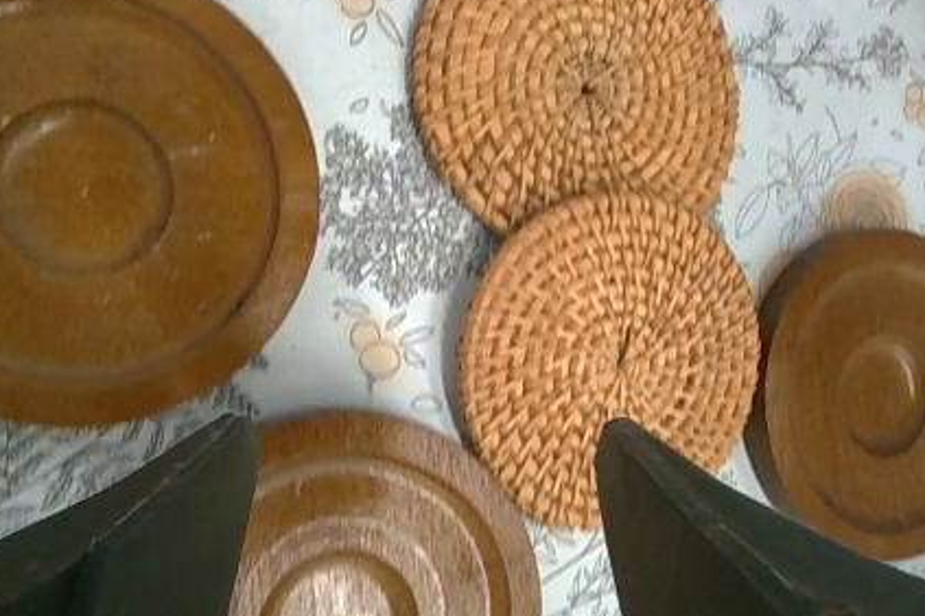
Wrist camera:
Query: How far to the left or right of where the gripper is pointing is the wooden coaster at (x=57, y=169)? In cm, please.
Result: left: 8.4 cm
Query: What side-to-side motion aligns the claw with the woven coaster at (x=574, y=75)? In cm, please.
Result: right: 4.1 cm
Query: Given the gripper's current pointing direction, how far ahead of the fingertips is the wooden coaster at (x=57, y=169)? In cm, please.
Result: 6.9 cm
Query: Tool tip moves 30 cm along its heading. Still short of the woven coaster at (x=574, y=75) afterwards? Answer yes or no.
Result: no
